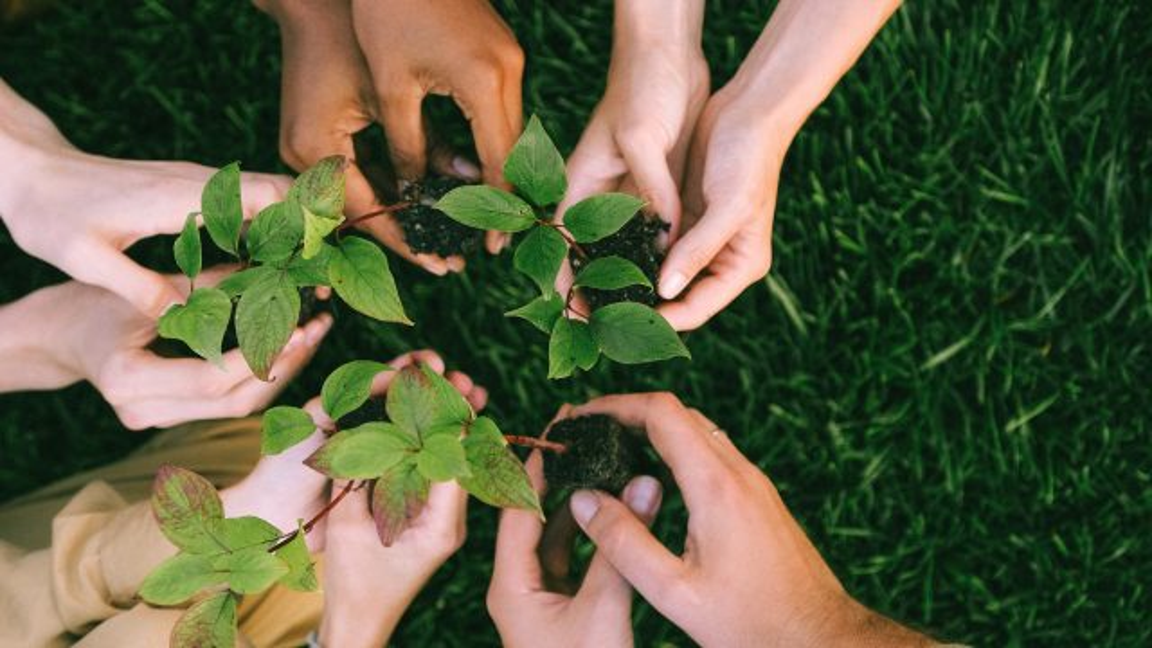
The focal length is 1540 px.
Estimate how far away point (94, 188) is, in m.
1.003
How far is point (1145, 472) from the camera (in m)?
1.168
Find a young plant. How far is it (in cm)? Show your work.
Position in the image: (557, 245)
Endpoints: (504, 162), (638, 362)
Size in the image = sqrt((638 - 504)**2 + (362 - 162)**2) = 241 px
Actual size ~ 13.0 cm
Depth = focal length * actual size / size in the image = 1540 * 13.0 / 241 = 83.1 cm
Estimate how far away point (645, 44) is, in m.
1.047
